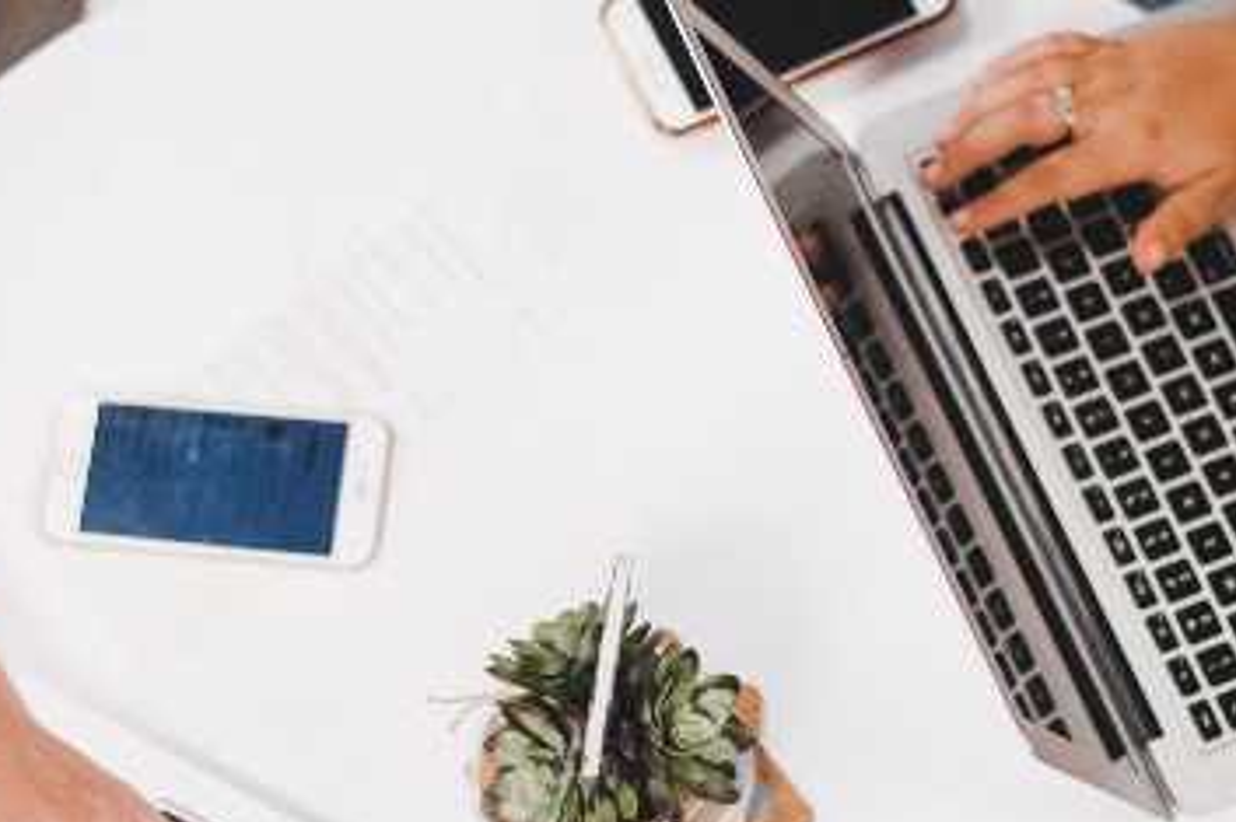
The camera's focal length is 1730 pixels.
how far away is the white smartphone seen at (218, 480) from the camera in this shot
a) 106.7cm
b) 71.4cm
b) 71.4cm

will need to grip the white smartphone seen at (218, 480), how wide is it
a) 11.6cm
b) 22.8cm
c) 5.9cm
c) 5.9cm

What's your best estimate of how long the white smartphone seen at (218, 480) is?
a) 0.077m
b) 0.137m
b) 0.137m

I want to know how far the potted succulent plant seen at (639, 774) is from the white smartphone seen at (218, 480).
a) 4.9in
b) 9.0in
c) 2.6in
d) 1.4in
b) 9.0in

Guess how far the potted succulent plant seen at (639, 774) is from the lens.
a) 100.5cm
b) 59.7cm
b) 59.7cm

